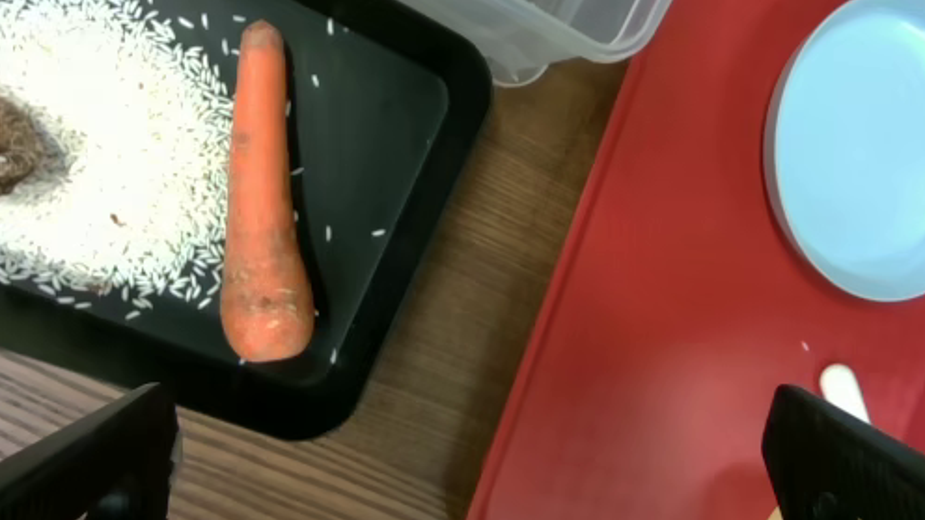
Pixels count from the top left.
(1) Coming at the carrot from the side nearest the gripper: is that from the left or right in the image?
Solution: right
(2) Counting pixel columns from the left edge, does the carrot come before the middle column?
Solution: yes
